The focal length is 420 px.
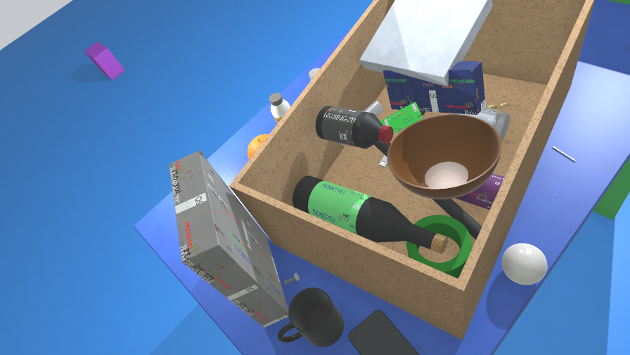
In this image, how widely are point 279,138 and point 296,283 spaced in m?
0.282

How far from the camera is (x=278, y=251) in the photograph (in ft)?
2.814

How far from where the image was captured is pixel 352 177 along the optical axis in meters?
0.911

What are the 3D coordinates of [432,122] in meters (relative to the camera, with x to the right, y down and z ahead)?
(0.221, -0.103, 0.786)

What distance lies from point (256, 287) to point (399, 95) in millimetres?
476

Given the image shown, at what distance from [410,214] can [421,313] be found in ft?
0.679

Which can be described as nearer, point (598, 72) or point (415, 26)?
point (415, 26)

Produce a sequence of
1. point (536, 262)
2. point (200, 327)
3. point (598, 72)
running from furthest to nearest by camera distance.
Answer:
point (200, 327)
point (598, 72)
point (536, 262)

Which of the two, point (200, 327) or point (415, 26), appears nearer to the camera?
point (415, 26)

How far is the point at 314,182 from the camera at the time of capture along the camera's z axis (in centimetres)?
81.8

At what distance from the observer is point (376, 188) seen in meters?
0.878

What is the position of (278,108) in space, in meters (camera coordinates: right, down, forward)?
(-0.087, -0.161, 0.977)

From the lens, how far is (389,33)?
2.798 feet

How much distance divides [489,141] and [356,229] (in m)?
0.278

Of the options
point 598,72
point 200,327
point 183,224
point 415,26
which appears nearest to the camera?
point 183,224

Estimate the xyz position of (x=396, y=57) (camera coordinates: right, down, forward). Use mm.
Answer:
(161, -236, 817)

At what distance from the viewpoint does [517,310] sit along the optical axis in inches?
26.48

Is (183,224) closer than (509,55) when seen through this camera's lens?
Yes

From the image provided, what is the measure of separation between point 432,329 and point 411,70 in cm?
46.5

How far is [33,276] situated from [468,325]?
2.291 metres

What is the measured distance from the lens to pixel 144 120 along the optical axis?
8.830 ft

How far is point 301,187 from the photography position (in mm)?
820

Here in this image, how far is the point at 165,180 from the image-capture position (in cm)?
231.1
